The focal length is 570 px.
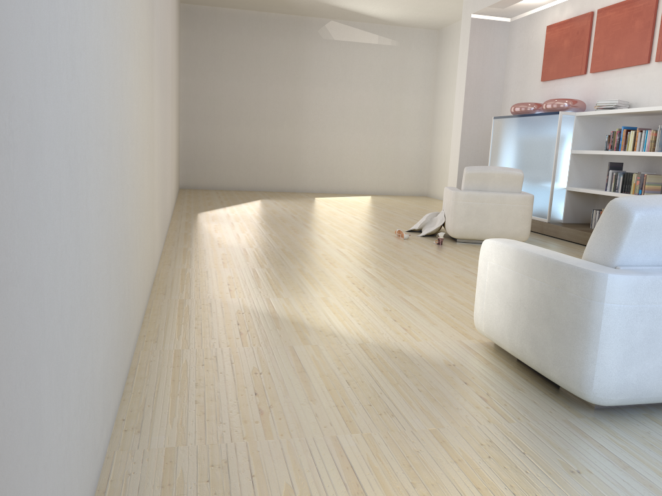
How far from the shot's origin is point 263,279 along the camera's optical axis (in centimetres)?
416

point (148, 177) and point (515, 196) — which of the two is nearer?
point (148, 177)

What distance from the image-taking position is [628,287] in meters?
2.07

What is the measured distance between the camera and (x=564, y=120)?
715cm

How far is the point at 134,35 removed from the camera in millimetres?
2509

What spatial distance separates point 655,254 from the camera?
86.8 inches

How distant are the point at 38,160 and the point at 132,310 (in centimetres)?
165

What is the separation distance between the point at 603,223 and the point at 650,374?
0.60 meters

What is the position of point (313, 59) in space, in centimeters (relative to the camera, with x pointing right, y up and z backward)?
(-37, 391, -1184)

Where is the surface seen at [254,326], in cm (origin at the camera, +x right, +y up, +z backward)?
(-41, -42, -309)

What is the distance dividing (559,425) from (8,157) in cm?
200

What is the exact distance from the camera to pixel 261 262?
4.77 m

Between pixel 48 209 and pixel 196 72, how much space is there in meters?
11.1

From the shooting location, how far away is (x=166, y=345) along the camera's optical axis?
2731 millimetres

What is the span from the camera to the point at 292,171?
39.9ft

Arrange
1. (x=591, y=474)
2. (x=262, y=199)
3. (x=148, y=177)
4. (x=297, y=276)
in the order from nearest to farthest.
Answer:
(x=591, y=474) → (x=148, y=177) → (x=297, y=276) → (x=262, y=199)

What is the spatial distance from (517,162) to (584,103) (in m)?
1.13

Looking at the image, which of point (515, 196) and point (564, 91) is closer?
point (515, 196)

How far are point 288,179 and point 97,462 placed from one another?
10.8m

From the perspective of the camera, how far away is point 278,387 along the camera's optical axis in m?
2.32

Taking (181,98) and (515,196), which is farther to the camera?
(181,98)

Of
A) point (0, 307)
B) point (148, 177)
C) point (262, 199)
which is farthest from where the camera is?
point (262, 199)

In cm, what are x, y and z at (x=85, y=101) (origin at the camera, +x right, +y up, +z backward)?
(-59, 35, -138)
